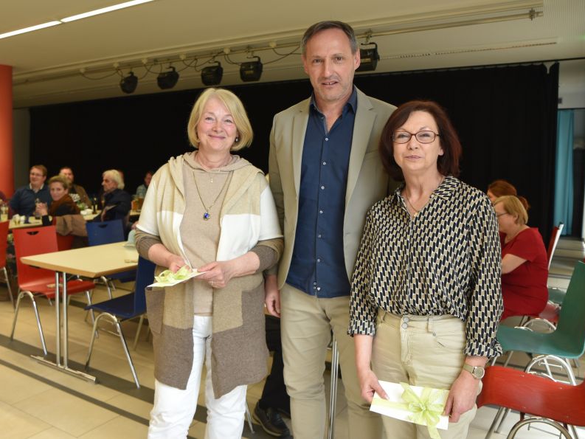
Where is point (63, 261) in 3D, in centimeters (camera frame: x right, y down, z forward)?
(-157, 29, 353)

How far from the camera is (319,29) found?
188cm

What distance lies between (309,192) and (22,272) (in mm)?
3081

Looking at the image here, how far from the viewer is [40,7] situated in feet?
20.4

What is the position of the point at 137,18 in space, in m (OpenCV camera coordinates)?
(-1.97, -2.55, 6.53)

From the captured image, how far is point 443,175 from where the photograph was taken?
5.44ft

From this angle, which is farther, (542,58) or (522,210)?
(542,58)

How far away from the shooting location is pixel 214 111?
197 centimetres

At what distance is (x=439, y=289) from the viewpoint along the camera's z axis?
1.50 meters

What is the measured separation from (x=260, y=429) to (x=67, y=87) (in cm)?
1188

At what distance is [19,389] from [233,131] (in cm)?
249

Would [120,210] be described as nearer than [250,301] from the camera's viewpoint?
No

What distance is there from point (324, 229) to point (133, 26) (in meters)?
6.05

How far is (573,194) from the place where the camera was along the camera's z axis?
13.5m

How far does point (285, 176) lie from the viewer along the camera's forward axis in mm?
2035

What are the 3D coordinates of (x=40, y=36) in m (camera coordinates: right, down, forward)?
(-3.66, -2.66, 7.51)

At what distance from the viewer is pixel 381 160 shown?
5.88 ft

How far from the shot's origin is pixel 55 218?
5237mm

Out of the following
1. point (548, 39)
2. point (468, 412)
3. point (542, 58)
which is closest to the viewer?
point (468, 412)

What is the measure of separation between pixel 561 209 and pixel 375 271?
13.6m

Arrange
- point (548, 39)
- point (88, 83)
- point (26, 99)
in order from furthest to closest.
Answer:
point (26, 99), point (88, 83), point (548, 39)

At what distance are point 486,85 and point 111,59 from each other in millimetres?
6758

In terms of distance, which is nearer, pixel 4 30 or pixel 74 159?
pixel 4 30
